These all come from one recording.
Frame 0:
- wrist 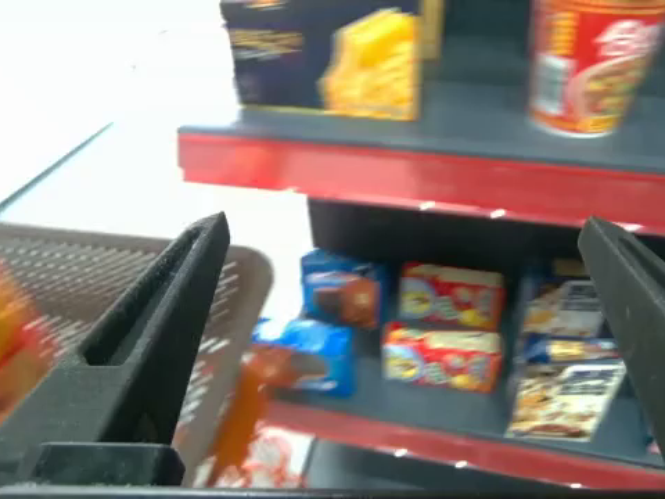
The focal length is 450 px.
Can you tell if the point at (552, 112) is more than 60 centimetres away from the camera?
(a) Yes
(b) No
b

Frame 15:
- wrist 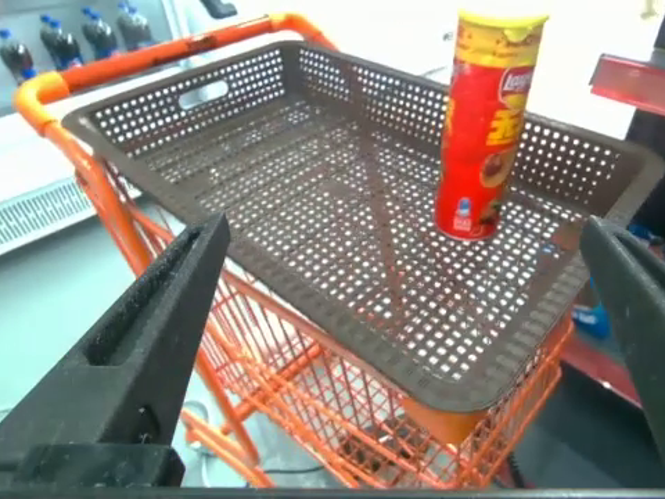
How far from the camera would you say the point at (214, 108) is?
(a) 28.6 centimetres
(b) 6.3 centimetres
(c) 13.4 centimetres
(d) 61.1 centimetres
d

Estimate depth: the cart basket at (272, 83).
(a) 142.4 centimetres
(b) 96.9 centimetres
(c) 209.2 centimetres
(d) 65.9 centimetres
d

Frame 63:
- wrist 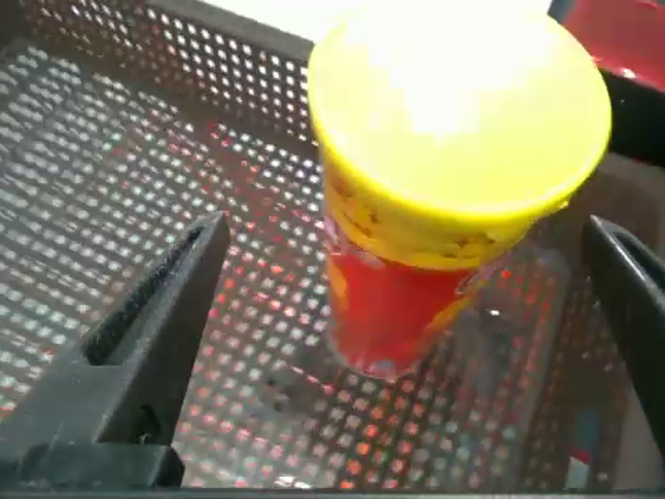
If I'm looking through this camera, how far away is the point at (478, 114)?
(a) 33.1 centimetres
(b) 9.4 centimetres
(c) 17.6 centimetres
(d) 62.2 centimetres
b

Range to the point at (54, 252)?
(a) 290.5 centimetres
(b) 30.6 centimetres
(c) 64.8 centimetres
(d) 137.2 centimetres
b

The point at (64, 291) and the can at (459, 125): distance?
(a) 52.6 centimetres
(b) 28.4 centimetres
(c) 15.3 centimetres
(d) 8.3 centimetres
b

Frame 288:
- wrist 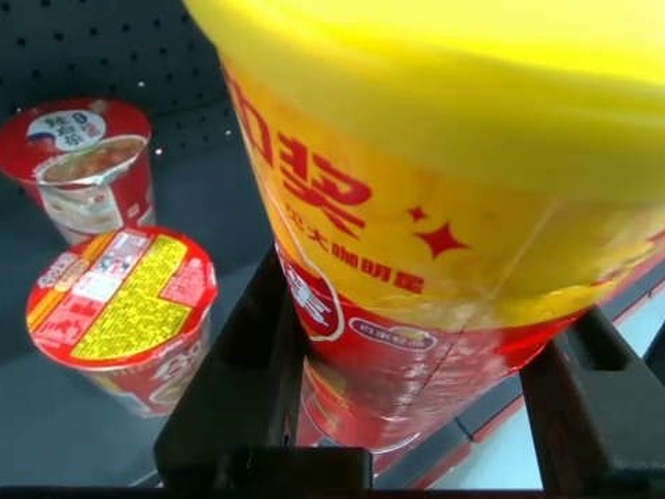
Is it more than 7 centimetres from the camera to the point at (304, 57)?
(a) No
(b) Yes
a

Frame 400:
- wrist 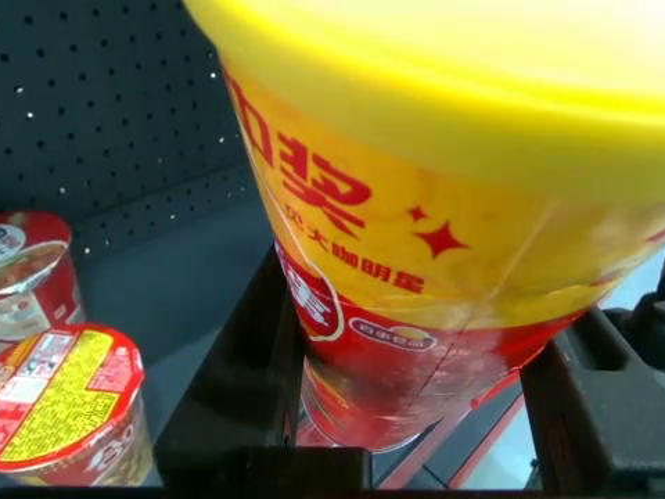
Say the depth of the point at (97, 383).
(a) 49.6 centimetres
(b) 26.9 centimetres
b

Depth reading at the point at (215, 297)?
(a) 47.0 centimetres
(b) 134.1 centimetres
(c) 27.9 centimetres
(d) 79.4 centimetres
a

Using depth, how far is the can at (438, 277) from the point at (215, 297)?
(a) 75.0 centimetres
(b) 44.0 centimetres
b

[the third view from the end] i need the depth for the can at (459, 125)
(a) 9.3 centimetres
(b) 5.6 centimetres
a

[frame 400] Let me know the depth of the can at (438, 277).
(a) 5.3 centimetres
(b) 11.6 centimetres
a

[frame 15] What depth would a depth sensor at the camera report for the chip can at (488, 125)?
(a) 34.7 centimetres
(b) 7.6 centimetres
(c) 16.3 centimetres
a

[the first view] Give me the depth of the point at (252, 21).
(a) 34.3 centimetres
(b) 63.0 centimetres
a

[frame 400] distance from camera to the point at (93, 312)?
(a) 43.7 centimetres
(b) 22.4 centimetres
a

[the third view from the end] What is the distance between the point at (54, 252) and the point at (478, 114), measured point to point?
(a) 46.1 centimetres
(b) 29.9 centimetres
b

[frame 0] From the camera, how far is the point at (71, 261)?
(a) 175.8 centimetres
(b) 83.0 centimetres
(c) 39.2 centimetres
c

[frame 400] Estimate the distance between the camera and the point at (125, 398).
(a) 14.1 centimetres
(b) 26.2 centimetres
b

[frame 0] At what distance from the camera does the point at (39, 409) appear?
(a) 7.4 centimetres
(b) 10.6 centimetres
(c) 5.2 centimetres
a

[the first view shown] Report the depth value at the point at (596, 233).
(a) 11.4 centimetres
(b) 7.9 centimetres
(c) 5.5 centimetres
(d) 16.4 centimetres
a

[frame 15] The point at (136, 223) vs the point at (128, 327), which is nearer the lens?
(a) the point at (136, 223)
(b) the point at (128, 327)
b

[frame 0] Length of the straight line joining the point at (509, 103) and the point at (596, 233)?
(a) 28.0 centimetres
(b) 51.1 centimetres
a

